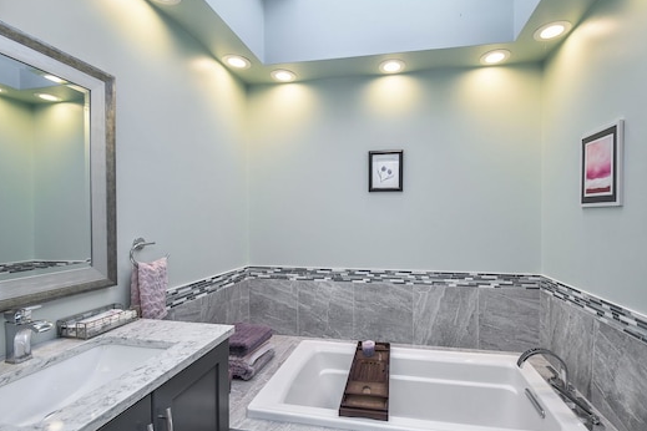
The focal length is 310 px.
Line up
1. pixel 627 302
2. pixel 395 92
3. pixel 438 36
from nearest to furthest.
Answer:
pixel 627 302 → pixel 438 36 → pixel 395 92

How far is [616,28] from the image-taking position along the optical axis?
1.37 meters

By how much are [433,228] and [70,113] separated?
85.7 inches

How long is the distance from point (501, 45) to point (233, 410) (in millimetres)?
2712

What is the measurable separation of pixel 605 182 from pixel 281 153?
2.17 m

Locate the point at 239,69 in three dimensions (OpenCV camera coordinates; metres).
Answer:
(-0.62, -1.12, 2.41)

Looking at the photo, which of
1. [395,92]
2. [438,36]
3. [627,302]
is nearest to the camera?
[627,302]

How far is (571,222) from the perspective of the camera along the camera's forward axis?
1754mm

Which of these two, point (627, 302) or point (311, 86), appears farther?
point (311, 86)

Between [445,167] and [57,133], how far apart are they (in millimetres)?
2207

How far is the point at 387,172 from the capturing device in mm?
2361

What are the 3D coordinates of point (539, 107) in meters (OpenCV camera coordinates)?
(1.59, -0.79, 2.11)

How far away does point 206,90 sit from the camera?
7.14 feet

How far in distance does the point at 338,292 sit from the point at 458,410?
1.15 m

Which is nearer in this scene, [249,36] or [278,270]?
[249,36]

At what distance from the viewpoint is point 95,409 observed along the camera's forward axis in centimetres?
83

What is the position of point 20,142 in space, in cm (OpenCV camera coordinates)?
(-111, -27, 124)

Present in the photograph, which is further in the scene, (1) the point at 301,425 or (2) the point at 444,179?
(2) the point at 444,179

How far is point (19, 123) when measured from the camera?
1236mm

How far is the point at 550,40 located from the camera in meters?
1.84

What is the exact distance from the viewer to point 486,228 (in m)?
2.20

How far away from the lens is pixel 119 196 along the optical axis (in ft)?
5.11

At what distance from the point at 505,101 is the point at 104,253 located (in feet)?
8.65
